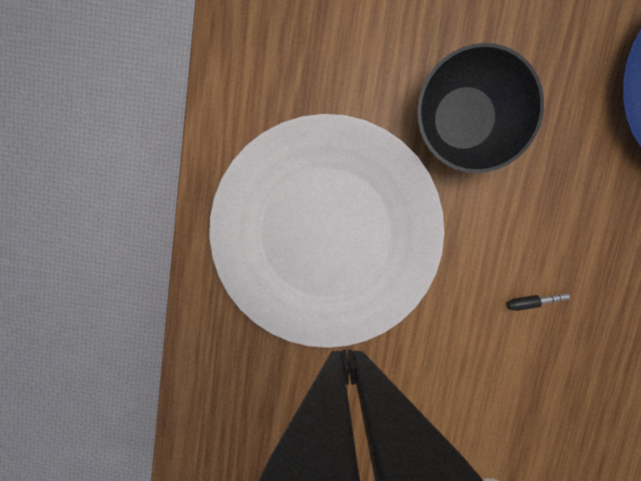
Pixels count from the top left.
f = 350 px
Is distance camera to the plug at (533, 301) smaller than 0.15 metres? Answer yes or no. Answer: No.
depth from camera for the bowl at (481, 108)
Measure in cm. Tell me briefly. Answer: In camera coordinates, the bowl at (481, 108) has a depth of 32.9 centimetres.
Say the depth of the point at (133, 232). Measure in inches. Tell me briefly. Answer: The distance from the camera to the point at (133, 232) is 38.7 inches.
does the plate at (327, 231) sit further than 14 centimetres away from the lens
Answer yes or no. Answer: Yes.
